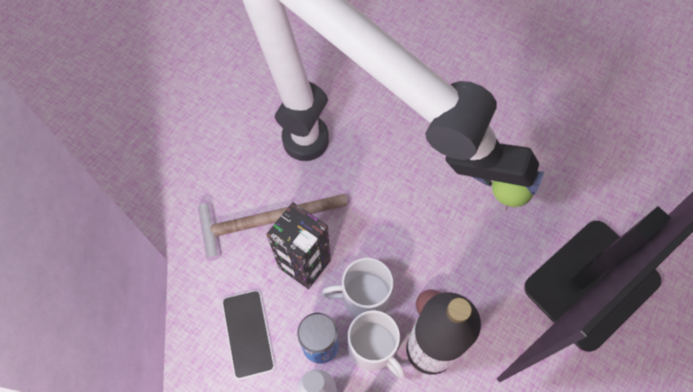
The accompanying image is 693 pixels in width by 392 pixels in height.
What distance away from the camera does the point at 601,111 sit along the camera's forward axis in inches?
50.46

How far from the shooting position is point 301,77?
1.03m

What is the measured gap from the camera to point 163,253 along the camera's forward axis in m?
1.16

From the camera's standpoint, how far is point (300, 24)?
4.521 ft

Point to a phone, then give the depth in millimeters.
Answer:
[248,335], 1085 millimeters

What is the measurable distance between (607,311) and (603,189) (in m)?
0.68

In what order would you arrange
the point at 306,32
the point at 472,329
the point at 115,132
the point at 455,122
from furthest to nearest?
the point at 306,32
the point at 115,132
the point at 472,329
the point at 455,122

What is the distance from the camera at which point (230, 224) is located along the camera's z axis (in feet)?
3.78

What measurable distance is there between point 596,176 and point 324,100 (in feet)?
1.87

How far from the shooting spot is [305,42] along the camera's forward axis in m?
1.36

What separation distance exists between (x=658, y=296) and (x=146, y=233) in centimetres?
97.7

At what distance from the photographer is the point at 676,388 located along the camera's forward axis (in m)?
1.05

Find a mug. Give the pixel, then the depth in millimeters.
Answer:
(364, 287), 1124 millimeters

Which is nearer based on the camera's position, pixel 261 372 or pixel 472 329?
pixel 472 329

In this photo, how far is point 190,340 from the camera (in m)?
1.09

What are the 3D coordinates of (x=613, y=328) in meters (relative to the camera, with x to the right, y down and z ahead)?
(0.481, 0.239, 1.085)

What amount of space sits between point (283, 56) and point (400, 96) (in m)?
0.25

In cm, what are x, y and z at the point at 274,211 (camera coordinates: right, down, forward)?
(-14.0, 2.9, 116.6)
